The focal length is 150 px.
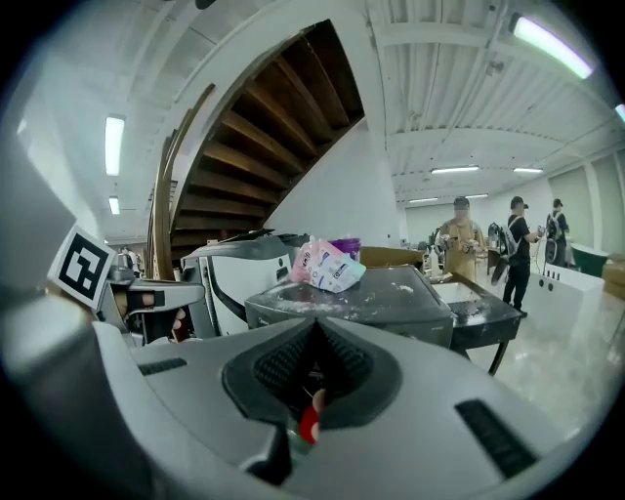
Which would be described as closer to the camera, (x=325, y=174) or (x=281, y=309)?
(x=281, y=309)

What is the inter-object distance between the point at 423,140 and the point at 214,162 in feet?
9.634

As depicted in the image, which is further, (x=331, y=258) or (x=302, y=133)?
(x=302, y=133)

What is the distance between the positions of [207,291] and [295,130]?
1.495 meters

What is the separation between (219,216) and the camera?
5.199ft

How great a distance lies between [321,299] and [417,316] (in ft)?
0.845

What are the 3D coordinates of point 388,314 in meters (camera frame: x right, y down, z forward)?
(0.152, 0.144, 0.285)

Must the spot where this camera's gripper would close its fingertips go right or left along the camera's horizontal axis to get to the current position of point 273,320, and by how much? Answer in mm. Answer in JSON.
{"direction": "left", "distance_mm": 117}

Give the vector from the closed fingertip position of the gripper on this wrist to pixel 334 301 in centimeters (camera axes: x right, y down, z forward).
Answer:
(5.5, 9.7, 29.6)

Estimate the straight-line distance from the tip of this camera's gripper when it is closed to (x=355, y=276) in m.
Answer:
0.400

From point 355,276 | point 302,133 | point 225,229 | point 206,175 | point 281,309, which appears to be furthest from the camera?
point 225,229

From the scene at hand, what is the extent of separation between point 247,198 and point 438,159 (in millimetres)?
3701

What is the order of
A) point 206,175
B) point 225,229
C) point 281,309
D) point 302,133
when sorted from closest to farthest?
1. point 281,309
2. point 206,175
3. point 302,133
4. point 225,229

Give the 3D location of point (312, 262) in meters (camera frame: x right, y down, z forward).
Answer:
(-0.017, 0.054, 0.567)

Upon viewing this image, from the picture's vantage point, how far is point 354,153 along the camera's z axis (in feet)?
5.116

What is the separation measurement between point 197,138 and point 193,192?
0.529m

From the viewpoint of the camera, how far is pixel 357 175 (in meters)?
1.582

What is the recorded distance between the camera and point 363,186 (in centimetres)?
158.0

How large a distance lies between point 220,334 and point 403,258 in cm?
133.7

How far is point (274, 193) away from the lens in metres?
1.899

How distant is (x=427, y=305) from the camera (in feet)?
0.933

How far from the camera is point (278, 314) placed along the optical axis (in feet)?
1.231

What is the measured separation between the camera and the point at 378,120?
1.330 meters

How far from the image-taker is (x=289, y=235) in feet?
4.880

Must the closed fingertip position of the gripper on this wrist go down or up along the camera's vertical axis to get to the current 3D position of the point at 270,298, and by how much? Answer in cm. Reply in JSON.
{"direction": "down", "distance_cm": 11.5}

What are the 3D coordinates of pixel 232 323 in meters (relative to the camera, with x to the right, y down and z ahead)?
(-0.440, 0.394, 0.659)

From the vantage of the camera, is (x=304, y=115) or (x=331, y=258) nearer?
(x=331, y=258)
